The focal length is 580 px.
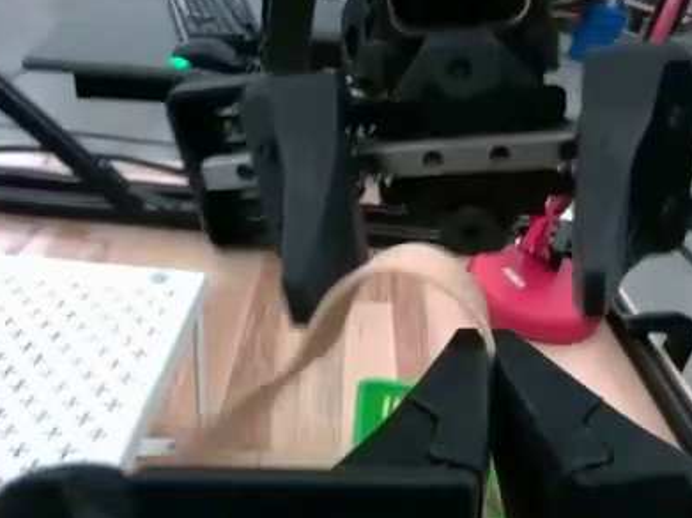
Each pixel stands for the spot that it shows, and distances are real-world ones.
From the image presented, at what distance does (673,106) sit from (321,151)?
3.56 inches

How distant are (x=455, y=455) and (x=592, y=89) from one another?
0.113m

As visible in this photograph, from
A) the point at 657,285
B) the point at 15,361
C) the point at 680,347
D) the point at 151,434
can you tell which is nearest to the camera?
the point at 15,361

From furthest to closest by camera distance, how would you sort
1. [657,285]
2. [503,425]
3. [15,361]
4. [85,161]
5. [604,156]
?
[657,285] > [85,161] > [15,361] > [604,156] > [503,425]

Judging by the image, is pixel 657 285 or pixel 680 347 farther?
pixel 657 285

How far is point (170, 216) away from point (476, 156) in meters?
0.526

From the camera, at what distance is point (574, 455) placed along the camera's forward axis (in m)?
0.058

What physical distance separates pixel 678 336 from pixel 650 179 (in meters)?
0.469

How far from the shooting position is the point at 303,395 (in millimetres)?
457

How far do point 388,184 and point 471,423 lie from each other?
13.0 cm

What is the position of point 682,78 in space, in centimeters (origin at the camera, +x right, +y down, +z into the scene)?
(8.4, -4.5, 13.2)

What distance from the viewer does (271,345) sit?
504 millimetres

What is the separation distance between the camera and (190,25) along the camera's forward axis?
1111mm

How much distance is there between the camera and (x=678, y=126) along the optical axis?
0.451 ft

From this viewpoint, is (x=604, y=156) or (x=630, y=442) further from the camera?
(x=604, y=156)

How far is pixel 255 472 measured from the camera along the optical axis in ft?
0.120

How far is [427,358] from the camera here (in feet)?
1.653

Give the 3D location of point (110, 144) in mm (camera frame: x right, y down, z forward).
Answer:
(-1093, -545, 2897)

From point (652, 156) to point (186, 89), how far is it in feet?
0.445

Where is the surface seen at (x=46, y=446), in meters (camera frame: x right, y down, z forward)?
(-0.111, 0.071, 0.236)

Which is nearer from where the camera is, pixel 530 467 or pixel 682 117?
pixel 530 467

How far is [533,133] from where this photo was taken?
6.56 inches

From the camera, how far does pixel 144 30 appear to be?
1.116 metres
